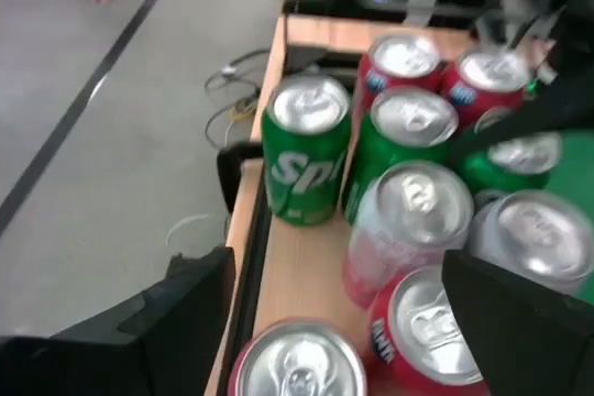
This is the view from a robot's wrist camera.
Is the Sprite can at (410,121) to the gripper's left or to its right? Right
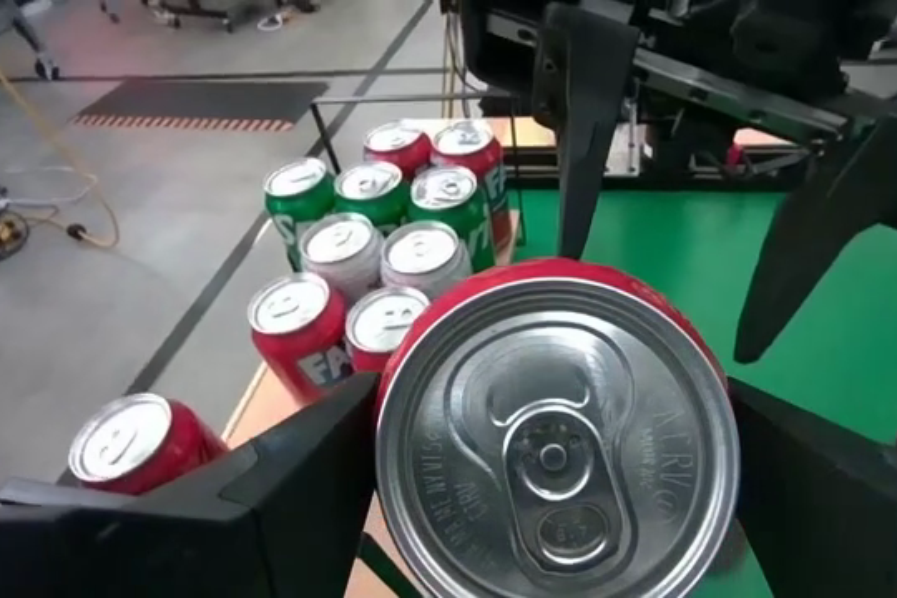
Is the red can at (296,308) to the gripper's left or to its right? Left
